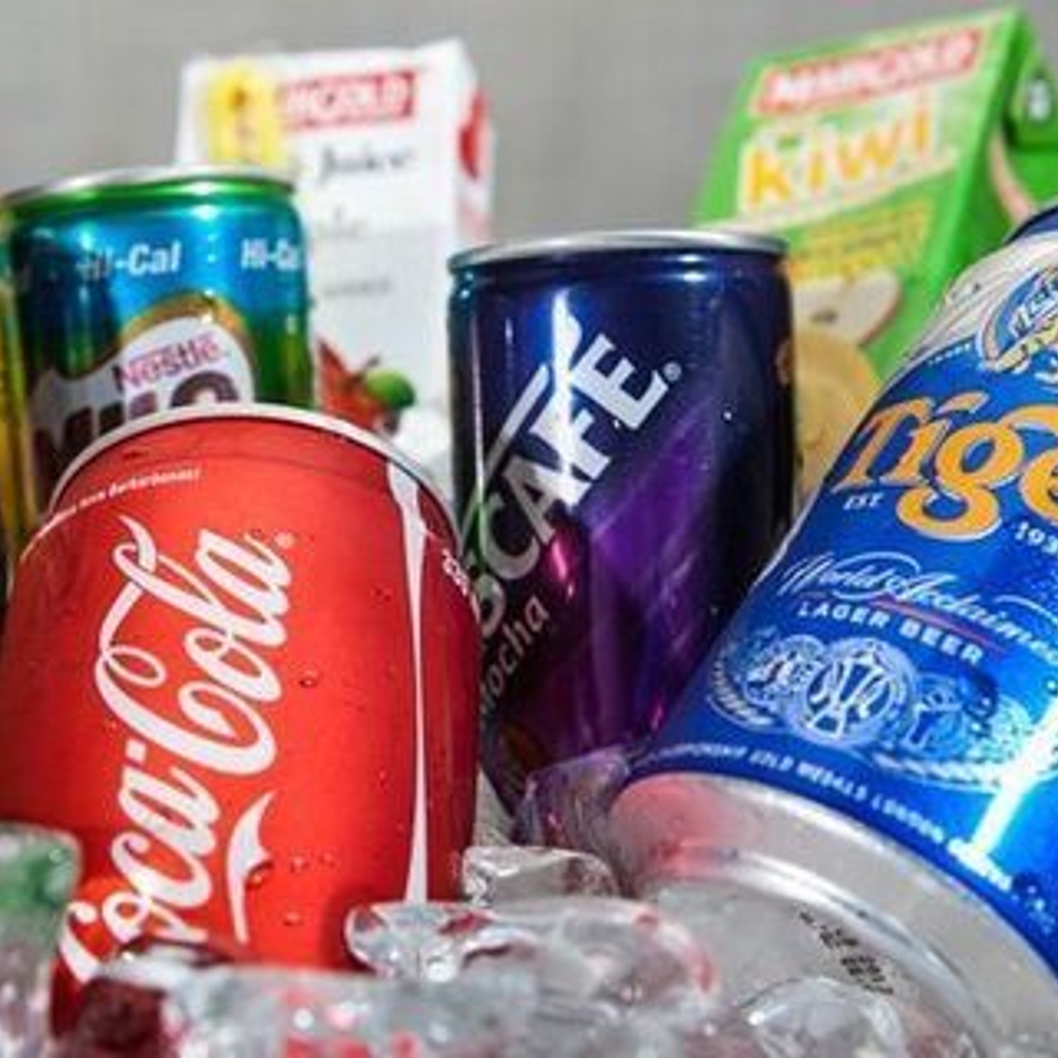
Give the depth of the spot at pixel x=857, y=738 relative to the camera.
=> Around 41.2 centimetres.
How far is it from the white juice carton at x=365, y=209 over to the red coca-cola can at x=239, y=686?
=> Approximately 29.7 centimetres.
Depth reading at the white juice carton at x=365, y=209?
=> Estimated at 71.4 centimetres.
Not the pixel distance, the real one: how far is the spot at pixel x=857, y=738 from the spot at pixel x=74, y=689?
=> The distance is about 10.7 centimetres.
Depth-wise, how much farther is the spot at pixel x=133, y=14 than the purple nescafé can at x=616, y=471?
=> The gap is 34.8 centimetres.
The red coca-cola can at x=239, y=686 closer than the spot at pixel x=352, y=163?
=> Yes.
